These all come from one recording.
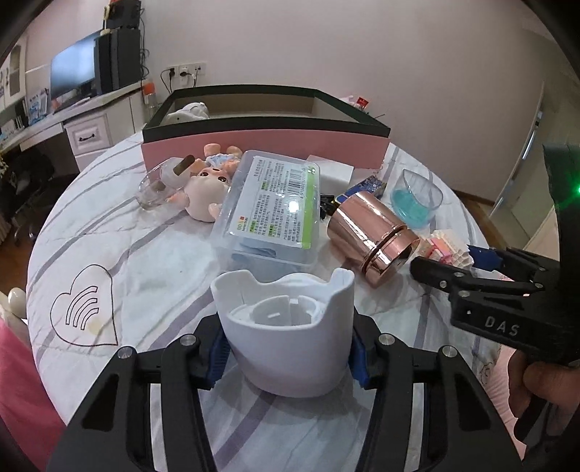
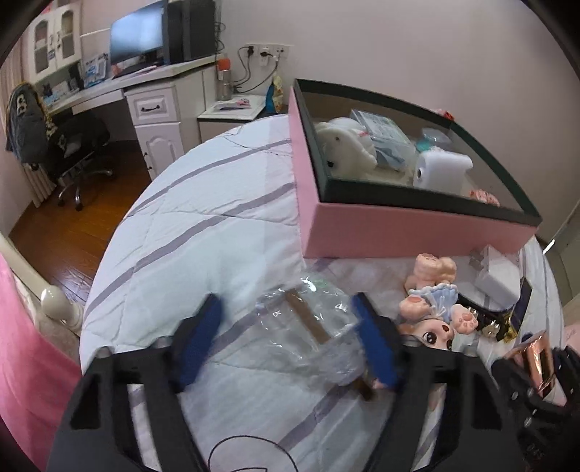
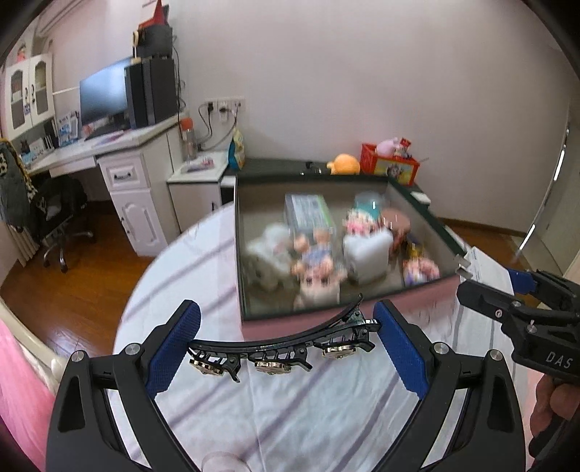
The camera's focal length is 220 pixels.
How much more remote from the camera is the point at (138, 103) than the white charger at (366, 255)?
approx. 0.553 m
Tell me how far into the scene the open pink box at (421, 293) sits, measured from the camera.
approx. 0.195 m
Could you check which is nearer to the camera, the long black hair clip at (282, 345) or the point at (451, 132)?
the long black hair clip at (282, 345)
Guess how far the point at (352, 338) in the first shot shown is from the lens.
approx. 0.080 m
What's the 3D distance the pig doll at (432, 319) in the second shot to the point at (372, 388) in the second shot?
approx. 0.045 m
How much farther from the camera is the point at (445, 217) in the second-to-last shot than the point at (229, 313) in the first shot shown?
0.031 m
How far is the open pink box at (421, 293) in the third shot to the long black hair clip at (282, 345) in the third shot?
approx. 0.173 m
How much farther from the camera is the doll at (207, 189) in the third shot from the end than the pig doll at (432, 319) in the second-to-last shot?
0.064 m
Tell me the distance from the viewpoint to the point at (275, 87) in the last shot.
approx. 1.061 m
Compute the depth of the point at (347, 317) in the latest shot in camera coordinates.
approx. 0.105 m
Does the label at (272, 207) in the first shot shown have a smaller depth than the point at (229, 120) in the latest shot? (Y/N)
Y
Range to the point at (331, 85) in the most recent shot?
approx. 1.040 m
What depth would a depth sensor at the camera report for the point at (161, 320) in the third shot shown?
approx. 0.199 m
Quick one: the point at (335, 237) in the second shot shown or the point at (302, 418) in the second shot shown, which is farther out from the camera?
the point at (335, 237) in the second shot shown
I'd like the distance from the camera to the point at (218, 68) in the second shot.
approx. 0.923 m
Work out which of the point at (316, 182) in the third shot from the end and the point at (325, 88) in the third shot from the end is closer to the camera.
the point at (316, 182) in the third shot from the end
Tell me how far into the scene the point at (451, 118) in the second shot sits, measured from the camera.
approx. 0.941 m
